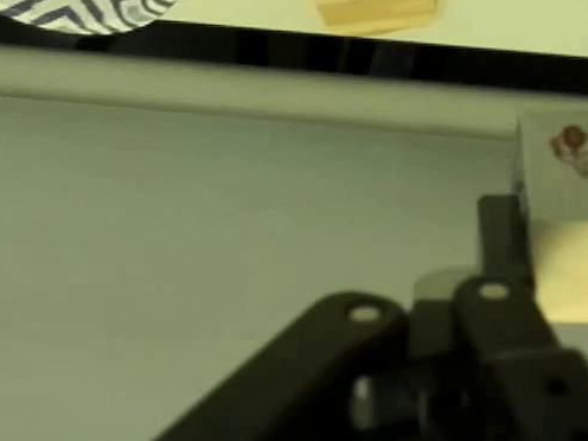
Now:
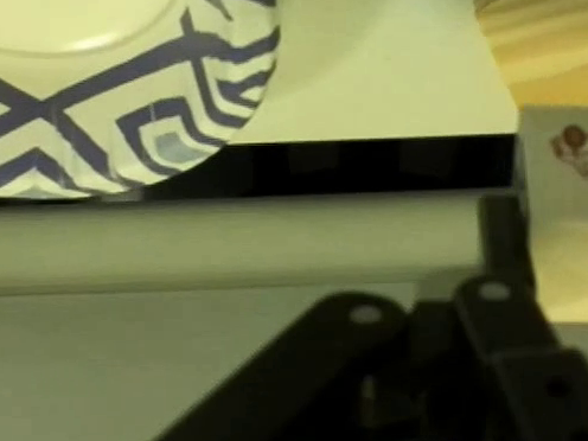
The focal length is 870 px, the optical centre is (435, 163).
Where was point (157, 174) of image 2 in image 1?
[126, 27]
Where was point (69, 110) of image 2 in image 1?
out of view
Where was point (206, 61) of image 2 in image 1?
out of view
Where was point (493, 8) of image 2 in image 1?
out of view
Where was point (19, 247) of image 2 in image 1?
[47, 71]
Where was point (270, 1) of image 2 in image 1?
out of view
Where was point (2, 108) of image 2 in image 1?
out of view
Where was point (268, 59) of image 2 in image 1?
out of view
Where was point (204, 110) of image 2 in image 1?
out of view
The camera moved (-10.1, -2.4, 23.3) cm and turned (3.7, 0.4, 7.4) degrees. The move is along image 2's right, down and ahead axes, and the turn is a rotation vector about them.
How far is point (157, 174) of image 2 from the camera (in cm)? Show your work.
Match in image 1: (126, 27)
Lens distortion: small
Corrected for the turn = (126, 27) rotated by (-3.7, -0.4, -7.4) degrees = (110, 125)
Parallax in y = 125 − 174 = -49 px
Pixels from centre = 125 − 163 = -38 px
Depth = (focal length × move down − pixels from centre × move ahead) ÷ parallax = (870 × (-2.4) − (-38) × 23.3) ÷ (-49) = (-2088 − (-885.4)) ÷ (-49) = -1202.6 ÷ (-49) = 24.5 cm
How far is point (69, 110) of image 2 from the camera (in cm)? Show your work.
Match in image 1: out of view, so can't triangulate
Estimated depth ≈ 24.2 cm
